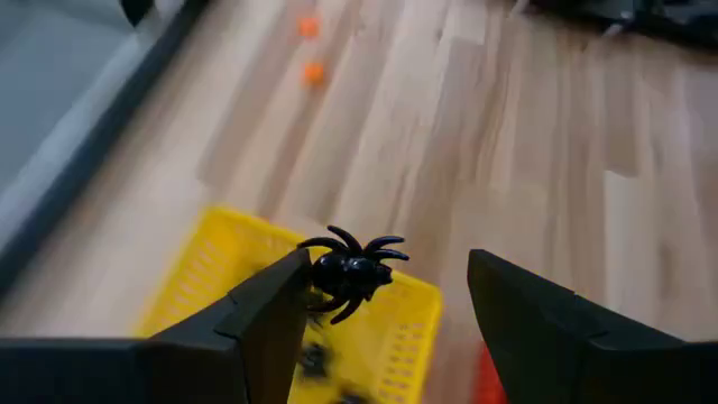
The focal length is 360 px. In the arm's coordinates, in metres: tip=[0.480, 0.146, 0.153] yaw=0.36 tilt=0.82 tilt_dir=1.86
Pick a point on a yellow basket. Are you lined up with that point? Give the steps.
Yellow basket: at (379, 342)
Going straight down, the gripper lands at: (360, 335)
Gap right in the image ~ 0.013 m
Gap up in the image ~ -0.005 m
Image right, in the arm's axes = (cos(yaw), sin(yaw)) = (cos(0.36), sin(0.36)) = (0.936, 0.352)
Image up, in the arm's axes = (-sin(yaw), cos(yaw)) = (-0.352, 0.936)
Move = gap right * image right + gap up * image up = 0.013 * (0.936, 0.352) + (-0.005) * (-0.352, 0.936) = (0.014, 0.000) m
Goal = tip + move = (0.480, 0.146) + (0.014, 0.000) = (0.494, 0.146) m
Distance to move = sqrt(0.014**2 + 0.000**2) = 0.014 m
Lined up (within 0.02 m)? 0.014 < 0.02, so yes
